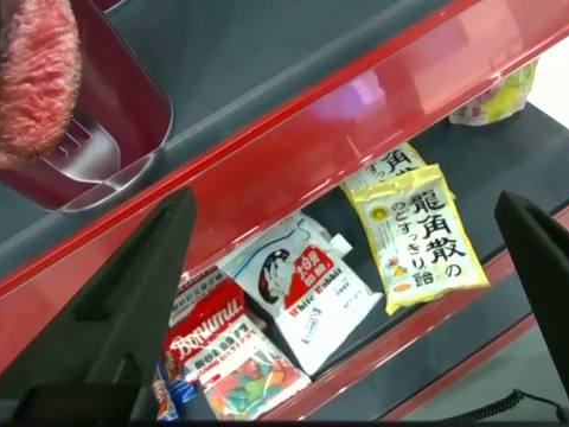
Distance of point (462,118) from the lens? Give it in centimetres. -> Point (462,118) sits about 58.0 cm away.
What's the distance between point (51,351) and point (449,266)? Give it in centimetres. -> My estimate is 47.1 cm.
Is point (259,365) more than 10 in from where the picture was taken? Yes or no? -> Yes
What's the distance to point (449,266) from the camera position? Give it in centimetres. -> That's 47.0 cm.
